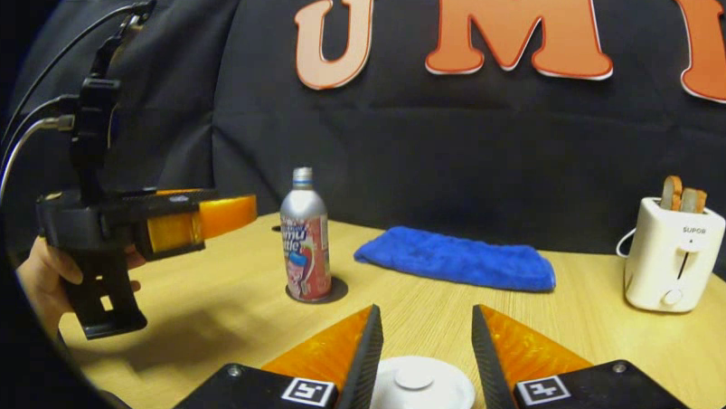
What's the front-to-back distance from the wooden table @ (619,330) to the point at (417,224), relative to the camera? Reply in plain English.

It's 437 mm farther away.

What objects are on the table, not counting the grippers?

A bottle, a blue towel, a toaster with bread, and a round white object

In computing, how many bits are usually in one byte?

Eight

Which is further into the scene, the blue folded towel @ (452,259) or the bottle @ (305,234)? Reply in plain English.

The blue folded towel is the more distant one.

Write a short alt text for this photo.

A gripper's view of a wooden table with a bottle, a blue cloth and a white toaster in front of a black backdrop.

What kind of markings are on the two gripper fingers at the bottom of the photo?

Square black-and-white tag markers

